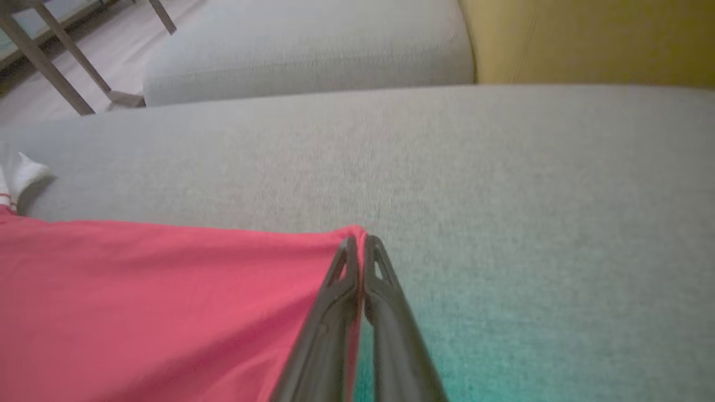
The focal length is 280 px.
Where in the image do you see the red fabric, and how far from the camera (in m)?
(168, 306), 0.129 m

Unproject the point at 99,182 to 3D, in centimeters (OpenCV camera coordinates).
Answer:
(-20.5, -3.2, 21.0)

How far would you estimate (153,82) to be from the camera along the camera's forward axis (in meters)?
0.443

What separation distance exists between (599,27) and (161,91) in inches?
23.46

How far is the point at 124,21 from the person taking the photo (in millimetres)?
1908

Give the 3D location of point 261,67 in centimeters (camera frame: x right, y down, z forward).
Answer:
(-14.2, -23.0, 40.2)

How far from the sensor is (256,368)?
0.108 metres

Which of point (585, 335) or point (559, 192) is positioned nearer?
point (585, 335)

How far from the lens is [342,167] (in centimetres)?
18.3

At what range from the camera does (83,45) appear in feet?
5.684

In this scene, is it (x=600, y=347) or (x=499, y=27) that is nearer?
(x=600, y=347)

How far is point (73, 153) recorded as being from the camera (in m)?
0.250

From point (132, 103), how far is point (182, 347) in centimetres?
133.5

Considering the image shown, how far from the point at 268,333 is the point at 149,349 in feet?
0.174

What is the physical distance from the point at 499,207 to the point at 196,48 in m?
0.515

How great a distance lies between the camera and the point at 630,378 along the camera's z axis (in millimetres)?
100

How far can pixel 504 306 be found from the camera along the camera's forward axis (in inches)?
4.74

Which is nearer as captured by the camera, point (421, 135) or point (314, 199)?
point (314, 199)
